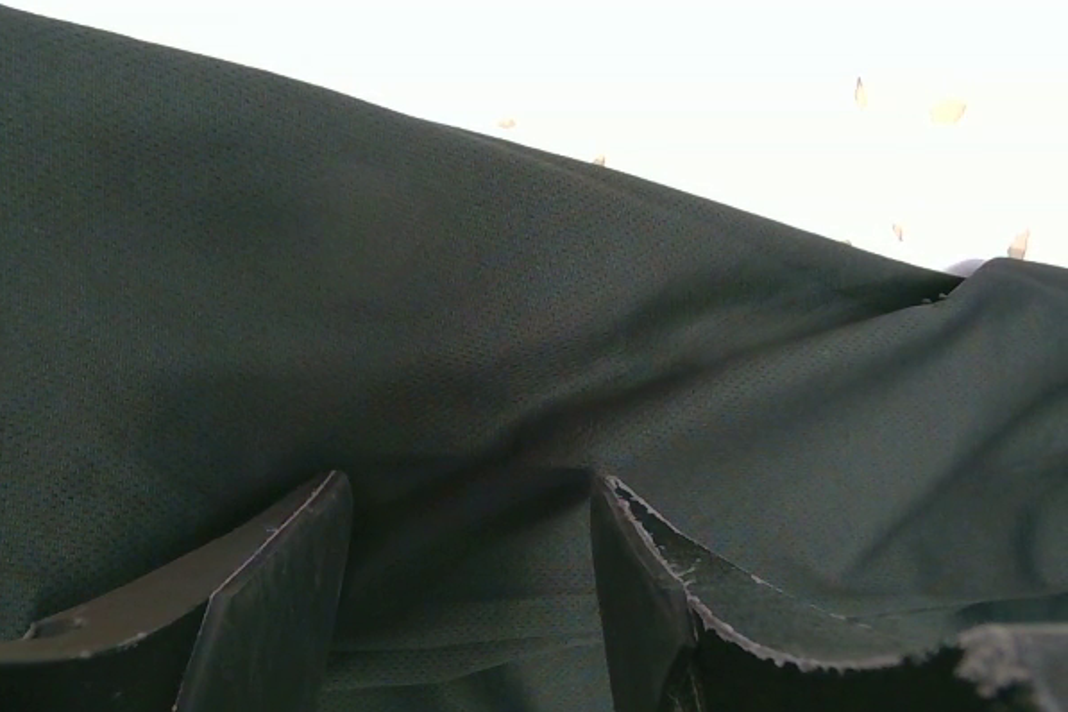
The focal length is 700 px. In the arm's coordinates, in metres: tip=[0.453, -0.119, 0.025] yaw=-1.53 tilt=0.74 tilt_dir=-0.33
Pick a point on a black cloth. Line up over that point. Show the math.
Black cloth: at (215, 279)
Going straight down, the gripper lands at: (461, 481)
Error right in the picture ~ -0.047 m
Error up in the picture ~ 0.045 m
Picture right, in the arm's axes = (cos(yaw), sin(yaw)) = (cos(-1.53), sin(-1.53)) = (0.041, -0.999)
Picture up, in the arm's axes = (-sin(yaw), cos(yaw)) = (0.999, 0.041)
Move = error right * picture right + error up * picture up = -0.047 * (0.041, -0.999) + 0.045 * (0.999, 0.041) = (0.043, 0.049) m
Target = tip + move = (0.453, -0.119) + (0.043, 0.049) = (0.496, -0.070) m
Length of the move = sqrt(0.043**2 + 0.049**2) = 0.065 m
Lined up already (within 0.02 m)? 0.065 >= 0.02, so no
